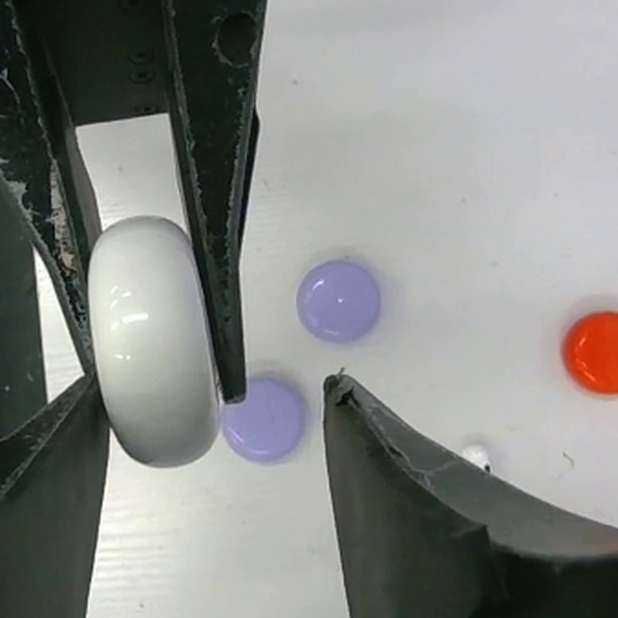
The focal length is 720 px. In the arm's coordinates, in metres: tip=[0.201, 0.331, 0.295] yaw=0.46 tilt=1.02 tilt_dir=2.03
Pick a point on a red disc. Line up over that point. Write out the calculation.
Red disc: pixel (606, 342)
Where the gripper would land: (217, 388)
Error right in the picture ≈ 0.223 m
Error up in the picture ≈ 0.030 m
Picture right, in the arm's axes = (cos(yaw), sin(yaw)) = (cos(0.46), sin(0.46)) = (0.896, 0.444)
Picture up, in the arm's axes = (-sin(yaw), cos(yaw)) = (-0.444, 0.896)
Move = error right · picture right + error up · picture up = 0.223 · (0.896, 0.444) + 0.030 · (-0.444, 0.896) = (0.186, 0.126) m
New position = tip + move = (0.201, 0.331) + (0.186, 0.126) = (0.387, 0.457) m
Length of the move = √(0.186² + 0.126²) = 0.225 m
Lined up before the move (within 0.02 m)? 0.225 ≥ 0.02, so no
